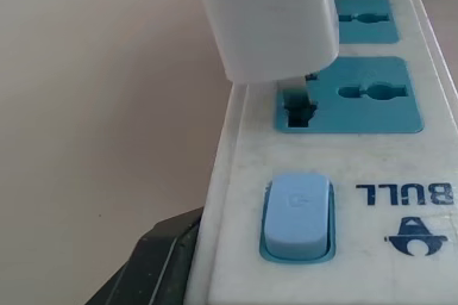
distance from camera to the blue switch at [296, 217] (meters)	0.079
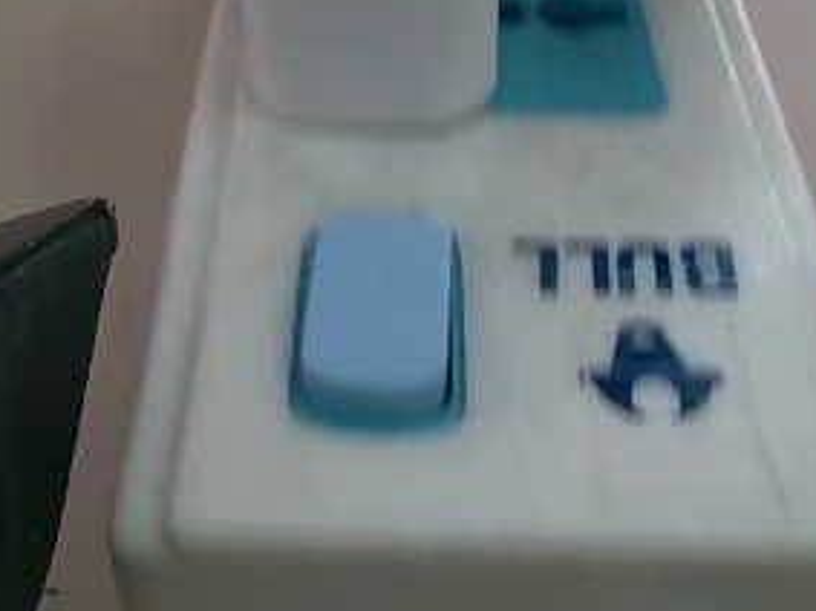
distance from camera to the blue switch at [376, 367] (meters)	0.079
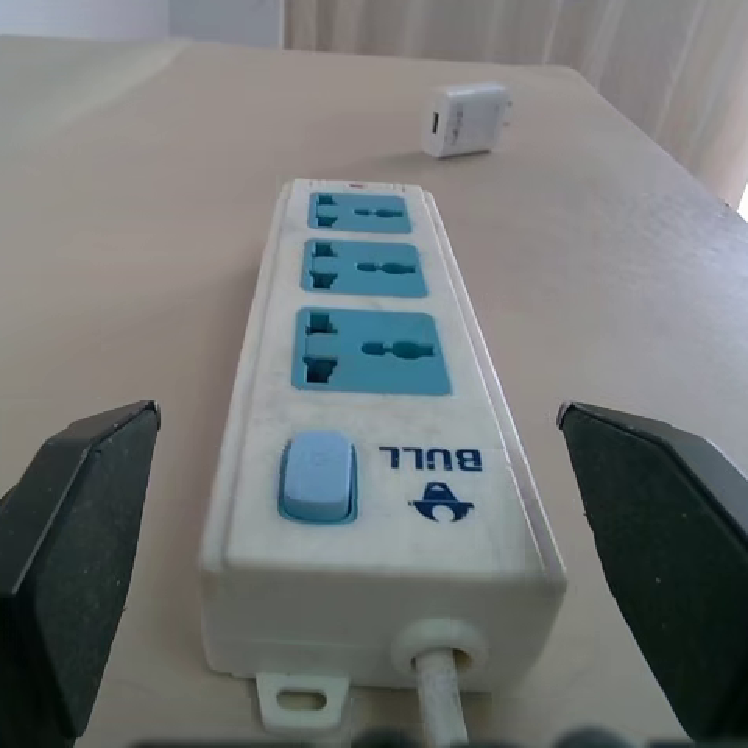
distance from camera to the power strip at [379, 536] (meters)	0.090
